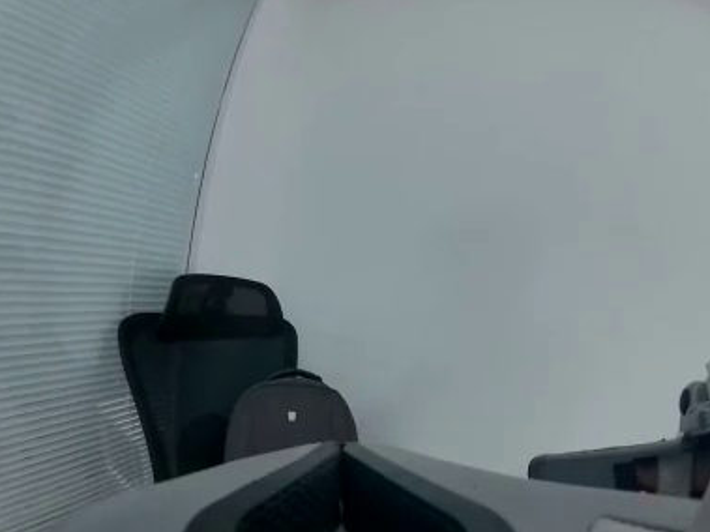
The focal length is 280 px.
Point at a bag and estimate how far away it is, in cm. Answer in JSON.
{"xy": [291, 409], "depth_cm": 70.7}
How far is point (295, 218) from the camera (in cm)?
85.1
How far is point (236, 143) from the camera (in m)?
0.81
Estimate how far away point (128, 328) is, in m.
0.61
